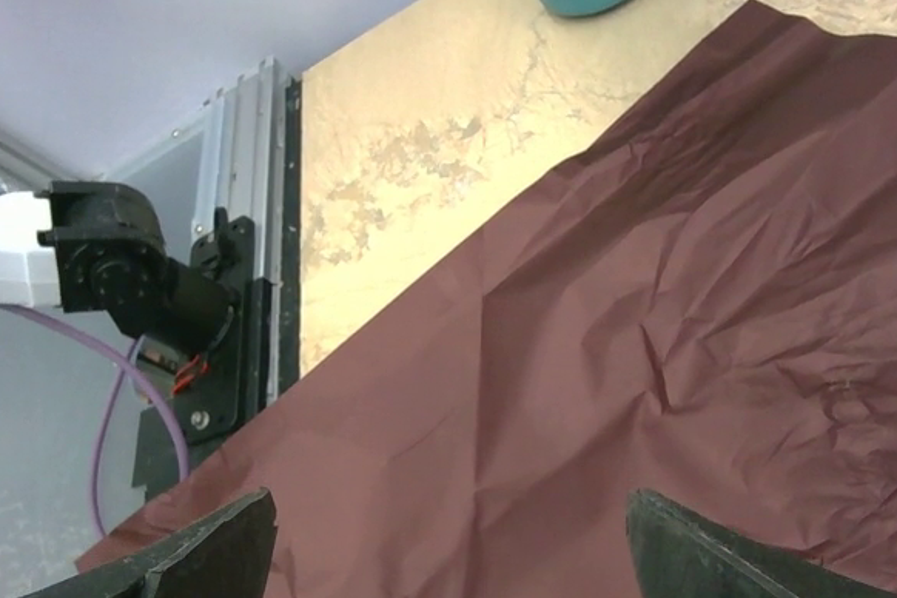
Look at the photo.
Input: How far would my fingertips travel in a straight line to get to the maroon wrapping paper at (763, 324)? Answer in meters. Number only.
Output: 0.237
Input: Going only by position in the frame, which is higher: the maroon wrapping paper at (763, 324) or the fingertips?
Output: the maroon wrapping paper at (763, 324)
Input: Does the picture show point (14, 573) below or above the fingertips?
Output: below
